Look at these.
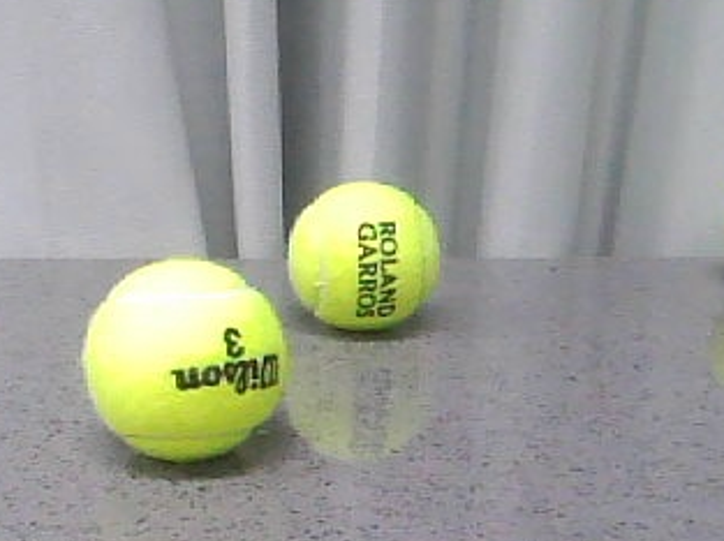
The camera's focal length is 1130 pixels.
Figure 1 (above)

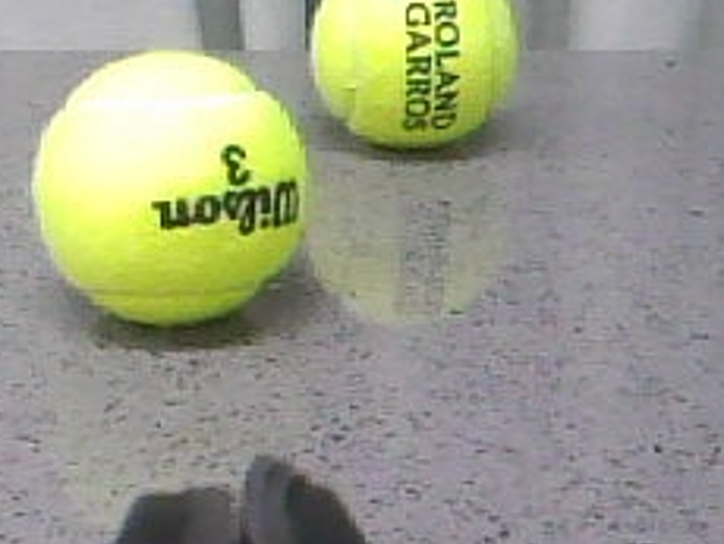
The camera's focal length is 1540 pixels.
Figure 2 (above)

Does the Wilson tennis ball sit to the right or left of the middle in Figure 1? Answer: Left.
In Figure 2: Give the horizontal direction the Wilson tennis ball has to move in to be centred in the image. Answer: Right.
